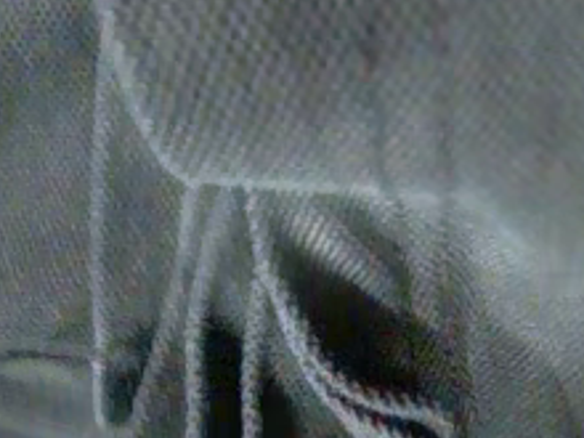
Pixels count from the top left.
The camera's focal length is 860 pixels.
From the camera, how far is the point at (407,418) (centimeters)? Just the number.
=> 10.2
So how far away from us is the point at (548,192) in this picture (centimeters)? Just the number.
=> 8.9
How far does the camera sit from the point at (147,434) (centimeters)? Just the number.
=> 12.8
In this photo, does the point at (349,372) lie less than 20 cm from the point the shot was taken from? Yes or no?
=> Yes
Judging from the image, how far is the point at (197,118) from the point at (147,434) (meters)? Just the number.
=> 0.058
